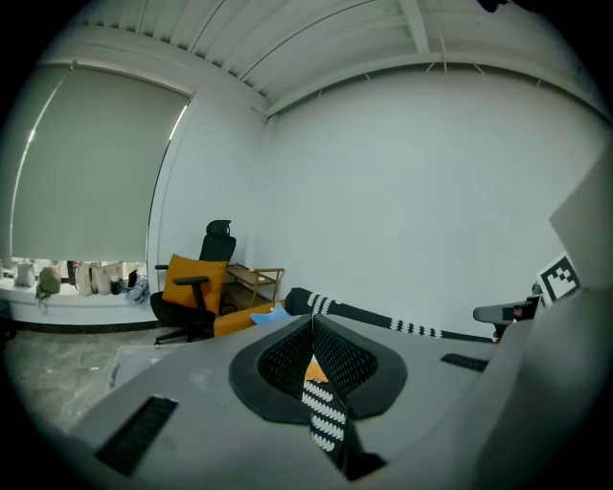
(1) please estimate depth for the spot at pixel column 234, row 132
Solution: 130.6 centimetres
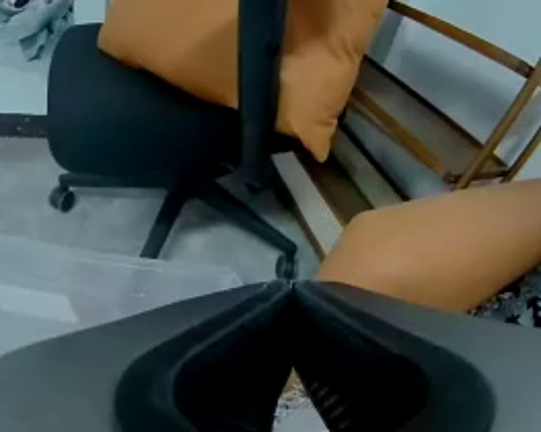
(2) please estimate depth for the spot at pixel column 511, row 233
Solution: 27.2 centimetres
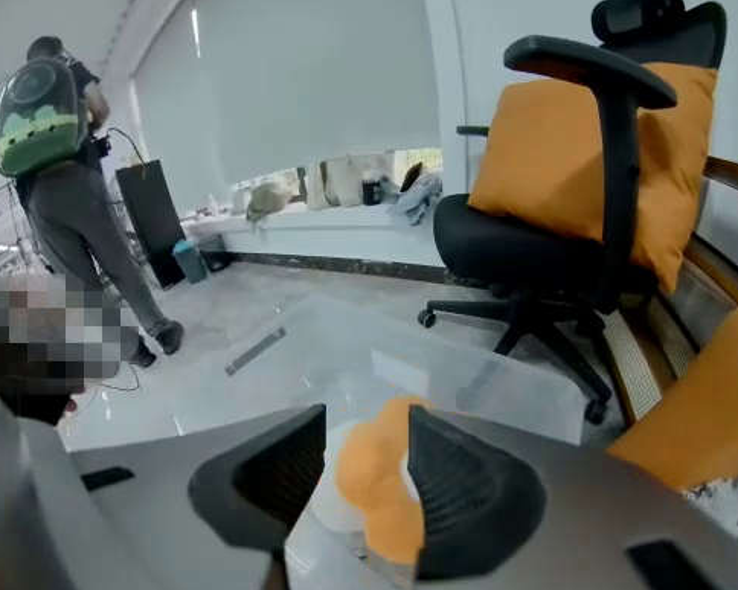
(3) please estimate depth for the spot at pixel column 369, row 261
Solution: 120.6 centimetres
